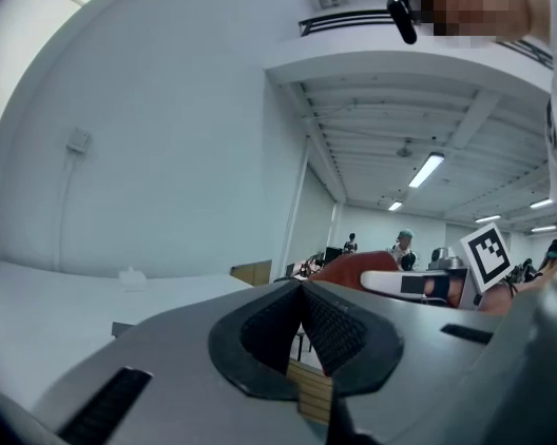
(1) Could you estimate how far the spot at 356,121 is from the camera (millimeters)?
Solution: about 1784 millimeters
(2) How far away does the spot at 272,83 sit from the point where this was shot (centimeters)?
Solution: about 120.7 centimeters
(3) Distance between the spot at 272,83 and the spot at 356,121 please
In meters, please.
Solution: about 1.289 meters
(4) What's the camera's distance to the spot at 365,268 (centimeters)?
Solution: about 18.5 centimeters
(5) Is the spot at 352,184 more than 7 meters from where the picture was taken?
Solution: no
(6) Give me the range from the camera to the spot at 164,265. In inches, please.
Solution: about 30.8 inches
